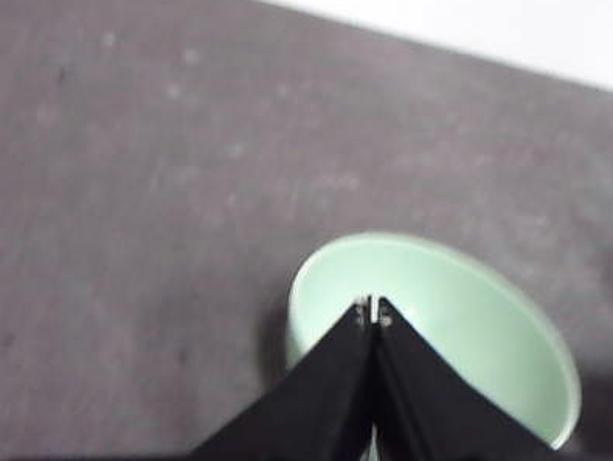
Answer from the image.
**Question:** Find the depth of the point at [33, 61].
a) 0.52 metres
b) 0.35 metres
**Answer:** a)

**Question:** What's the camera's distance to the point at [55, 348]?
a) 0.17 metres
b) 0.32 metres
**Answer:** b)

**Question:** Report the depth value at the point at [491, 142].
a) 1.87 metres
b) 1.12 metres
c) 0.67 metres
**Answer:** c)

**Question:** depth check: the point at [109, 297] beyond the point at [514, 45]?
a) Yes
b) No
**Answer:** b)

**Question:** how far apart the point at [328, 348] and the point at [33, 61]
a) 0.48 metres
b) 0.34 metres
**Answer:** a)

